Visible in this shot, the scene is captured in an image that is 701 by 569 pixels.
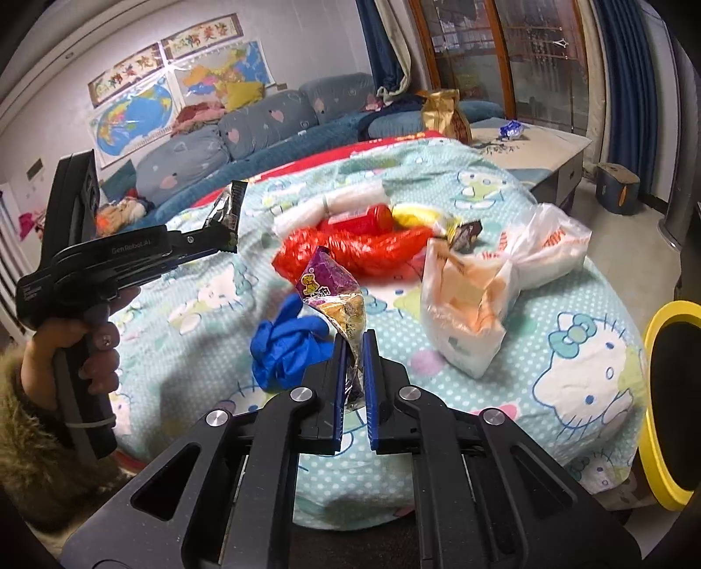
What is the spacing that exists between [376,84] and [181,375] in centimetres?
296.9

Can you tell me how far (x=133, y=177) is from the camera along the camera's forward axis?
1860mm

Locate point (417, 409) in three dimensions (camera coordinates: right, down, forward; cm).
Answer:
(2.0, 3.8, 7.1)

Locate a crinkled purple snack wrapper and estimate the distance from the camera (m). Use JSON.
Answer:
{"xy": [334, 290], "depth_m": 0.131}

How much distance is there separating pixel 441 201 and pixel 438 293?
0.217 metres

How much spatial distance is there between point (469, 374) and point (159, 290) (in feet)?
1.475

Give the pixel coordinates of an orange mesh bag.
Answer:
(351, 249)

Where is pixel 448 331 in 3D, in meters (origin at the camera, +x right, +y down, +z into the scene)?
(0.052, 0.028, 0.136)

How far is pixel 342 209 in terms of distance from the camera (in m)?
0.297

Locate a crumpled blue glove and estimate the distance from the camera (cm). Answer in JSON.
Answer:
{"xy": [285, 346], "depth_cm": 17.7}

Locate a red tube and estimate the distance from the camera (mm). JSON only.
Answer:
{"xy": [368, 219], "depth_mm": 259}

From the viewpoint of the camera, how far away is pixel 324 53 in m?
2.428

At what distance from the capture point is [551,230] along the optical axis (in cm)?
17.6

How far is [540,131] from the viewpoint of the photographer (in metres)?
1.016

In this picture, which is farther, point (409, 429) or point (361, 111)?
point (361, 111)

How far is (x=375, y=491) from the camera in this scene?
0.119 meters

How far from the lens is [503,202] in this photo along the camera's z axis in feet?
0.923

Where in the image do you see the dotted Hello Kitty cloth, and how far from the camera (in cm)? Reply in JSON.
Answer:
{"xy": [569, 350], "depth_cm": 13.3}

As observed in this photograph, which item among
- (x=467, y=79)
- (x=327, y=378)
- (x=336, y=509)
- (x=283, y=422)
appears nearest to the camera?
(x=283, y=422)

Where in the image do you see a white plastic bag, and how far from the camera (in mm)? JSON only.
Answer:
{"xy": [483, 297], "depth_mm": 142}

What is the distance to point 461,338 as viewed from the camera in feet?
0.433

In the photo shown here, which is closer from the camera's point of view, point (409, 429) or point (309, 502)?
point (409, 429)

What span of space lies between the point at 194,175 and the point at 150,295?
7.260ft
